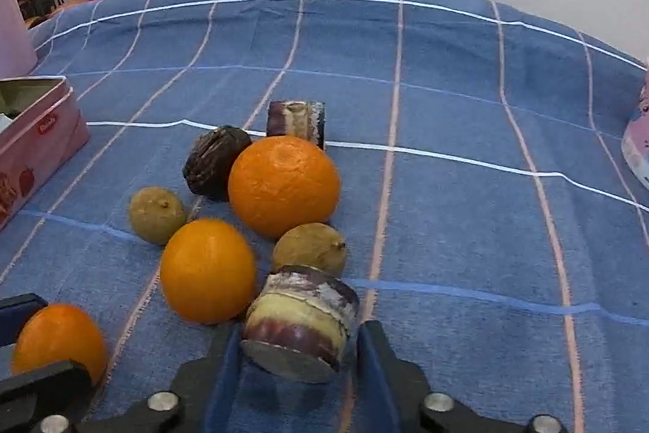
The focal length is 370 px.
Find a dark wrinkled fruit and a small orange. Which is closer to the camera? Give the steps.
Dark wrinkled fruit: pixel (213, 154), depth ≈ 16.1 cm
Small orange: pixel (206, 261), depth ≈ 12.1 cm
Depths: 12.1 < 16.1
Answer: small orange
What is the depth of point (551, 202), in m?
0.169
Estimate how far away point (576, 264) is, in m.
0.141
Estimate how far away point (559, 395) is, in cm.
10.4
